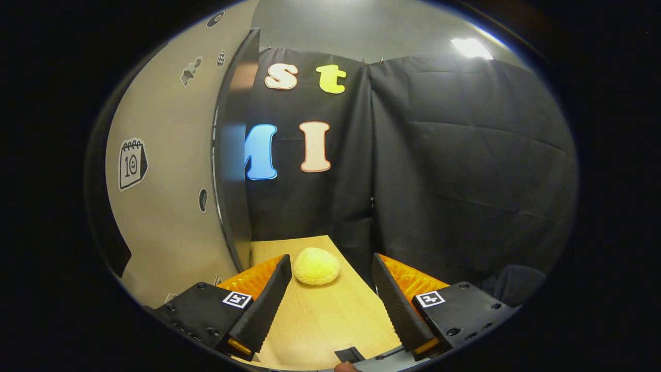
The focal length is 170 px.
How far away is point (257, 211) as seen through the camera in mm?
745

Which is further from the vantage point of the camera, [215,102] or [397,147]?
[397,147]

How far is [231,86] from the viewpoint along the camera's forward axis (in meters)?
0.23

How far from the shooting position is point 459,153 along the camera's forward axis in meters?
0.56

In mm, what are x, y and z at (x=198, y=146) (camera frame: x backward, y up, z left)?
(-186, 76, 205)

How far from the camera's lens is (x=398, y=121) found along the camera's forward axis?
2.436ft

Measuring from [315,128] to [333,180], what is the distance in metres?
0.33

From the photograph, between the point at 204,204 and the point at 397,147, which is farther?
the point at 397,147

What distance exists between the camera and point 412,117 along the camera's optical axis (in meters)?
0.69

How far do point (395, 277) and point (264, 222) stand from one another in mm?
784

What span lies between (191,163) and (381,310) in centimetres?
56.7

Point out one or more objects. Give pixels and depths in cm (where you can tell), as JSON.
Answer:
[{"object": "wooden table", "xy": [330, 315], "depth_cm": 32.3}, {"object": "open cabinet door", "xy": [170, 170]}]

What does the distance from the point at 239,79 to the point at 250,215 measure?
2.170 feet

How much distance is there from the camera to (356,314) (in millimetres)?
322

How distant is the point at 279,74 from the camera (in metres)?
0.64

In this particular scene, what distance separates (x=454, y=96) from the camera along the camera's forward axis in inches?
19.69

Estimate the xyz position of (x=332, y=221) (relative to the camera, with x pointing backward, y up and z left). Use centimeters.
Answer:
(-95.4, -21.3, -0.8)

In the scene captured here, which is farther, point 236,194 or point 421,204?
point 421,204
